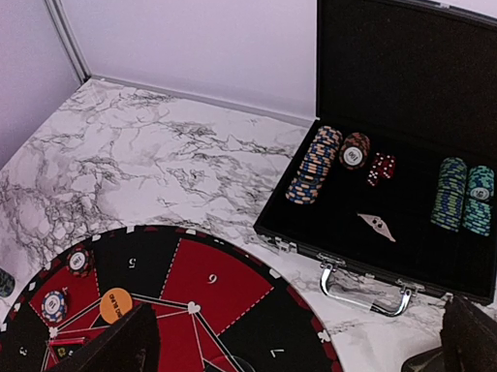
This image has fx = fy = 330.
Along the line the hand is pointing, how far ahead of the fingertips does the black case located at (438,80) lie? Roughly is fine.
13 in
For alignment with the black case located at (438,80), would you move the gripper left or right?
Right
